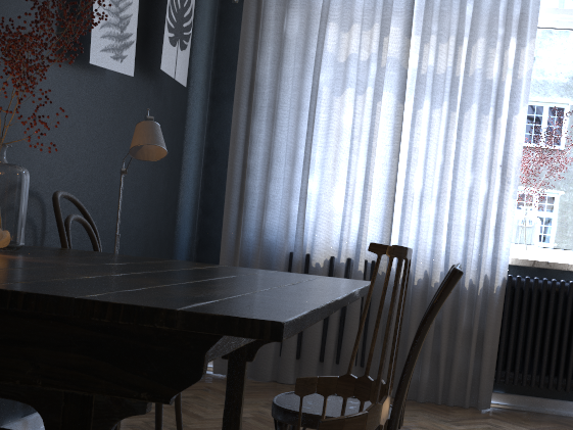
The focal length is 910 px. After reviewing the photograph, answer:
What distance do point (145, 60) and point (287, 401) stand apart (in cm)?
231

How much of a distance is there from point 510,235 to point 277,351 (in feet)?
4.72

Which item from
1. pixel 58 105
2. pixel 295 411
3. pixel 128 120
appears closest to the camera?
pixel 295 411

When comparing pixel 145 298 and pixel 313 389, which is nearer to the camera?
pixel 145 298

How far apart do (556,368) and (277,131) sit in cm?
204

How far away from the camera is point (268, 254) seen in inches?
202

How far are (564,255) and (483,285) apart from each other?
0.60 m

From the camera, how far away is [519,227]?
4989mm

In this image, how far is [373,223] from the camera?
5.02 m

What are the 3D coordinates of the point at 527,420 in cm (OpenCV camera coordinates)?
(126, 107, 466)

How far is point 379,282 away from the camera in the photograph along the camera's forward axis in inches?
195

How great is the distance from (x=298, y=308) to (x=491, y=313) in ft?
11.3

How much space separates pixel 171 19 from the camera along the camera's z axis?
424cm

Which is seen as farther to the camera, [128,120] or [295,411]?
[128,120]

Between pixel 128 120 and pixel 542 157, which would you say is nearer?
pixel 128 120

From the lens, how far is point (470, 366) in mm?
4813

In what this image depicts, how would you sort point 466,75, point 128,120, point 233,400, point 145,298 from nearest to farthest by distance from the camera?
point 145,298 < point 233,400 < point 128,120 < point 466,75

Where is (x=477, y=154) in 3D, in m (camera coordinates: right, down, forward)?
(1.02, -0.32, 4.86)

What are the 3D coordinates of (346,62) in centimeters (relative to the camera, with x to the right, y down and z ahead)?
(33, -83, 506)

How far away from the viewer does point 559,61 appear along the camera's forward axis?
5223mm

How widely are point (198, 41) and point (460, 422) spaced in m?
2.48

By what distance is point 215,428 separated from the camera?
3757 mm

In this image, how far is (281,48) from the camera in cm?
511
